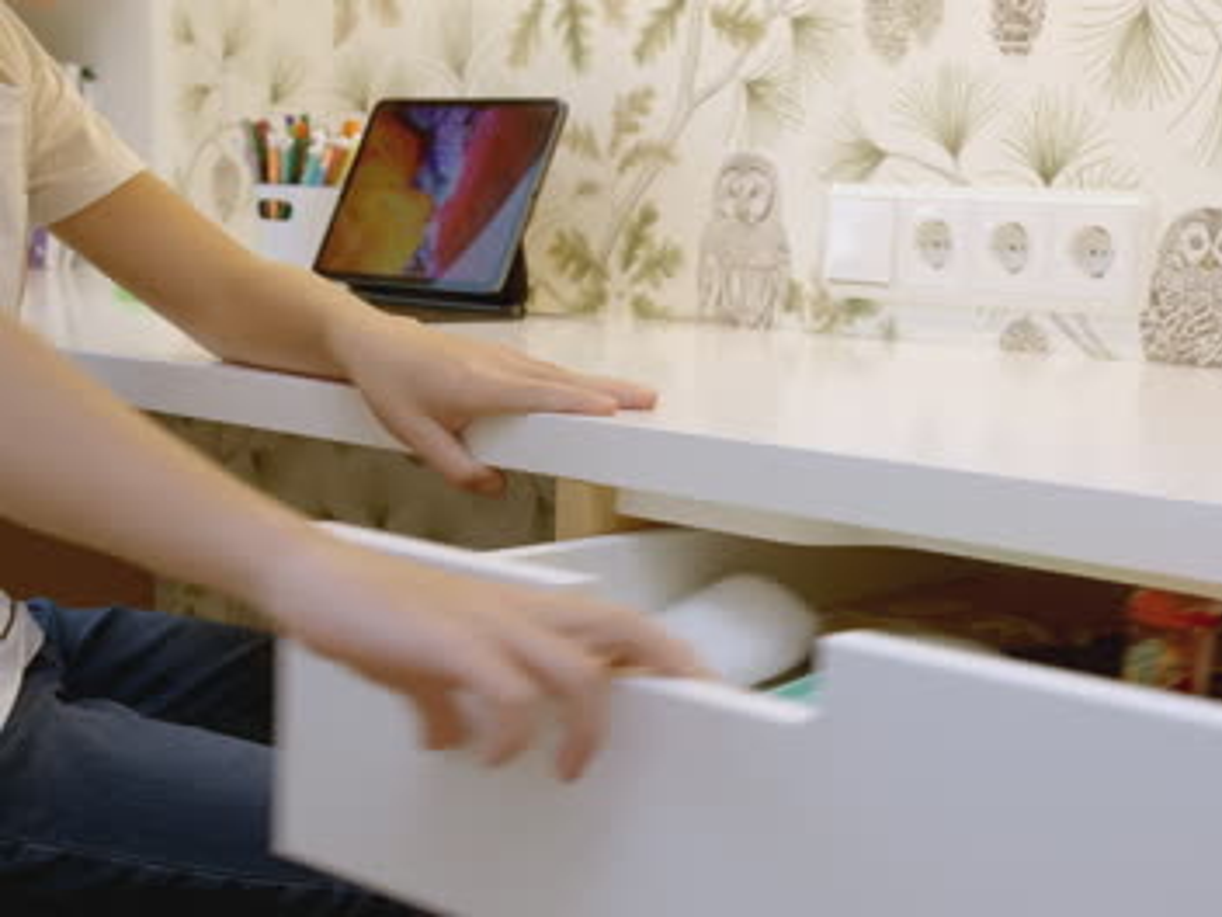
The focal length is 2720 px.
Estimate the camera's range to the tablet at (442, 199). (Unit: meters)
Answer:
around 2.49 m
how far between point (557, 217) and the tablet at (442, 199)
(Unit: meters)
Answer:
around 0.12 m
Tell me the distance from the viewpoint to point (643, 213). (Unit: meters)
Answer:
around 2.50 m
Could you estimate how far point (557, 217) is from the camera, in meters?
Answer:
around 2.56 m
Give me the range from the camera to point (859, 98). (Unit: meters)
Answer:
around 2.34 m
